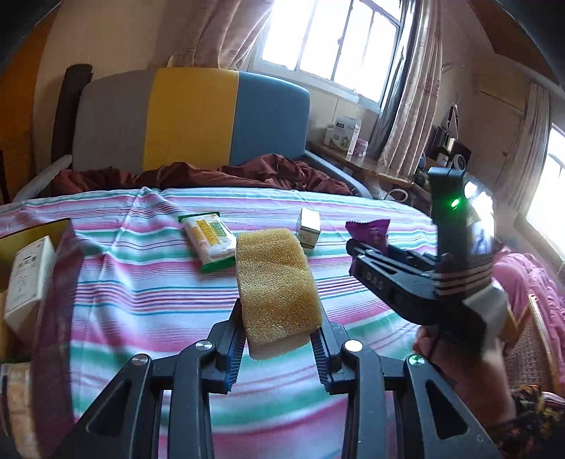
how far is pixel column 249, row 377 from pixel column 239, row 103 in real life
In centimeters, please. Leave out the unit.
97

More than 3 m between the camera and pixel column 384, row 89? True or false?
False.

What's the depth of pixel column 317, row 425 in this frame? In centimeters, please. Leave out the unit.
12

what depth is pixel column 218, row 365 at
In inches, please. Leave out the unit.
3

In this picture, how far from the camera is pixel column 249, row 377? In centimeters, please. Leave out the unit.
14

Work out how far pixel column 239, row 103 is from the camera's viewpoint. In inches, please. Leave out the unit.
31

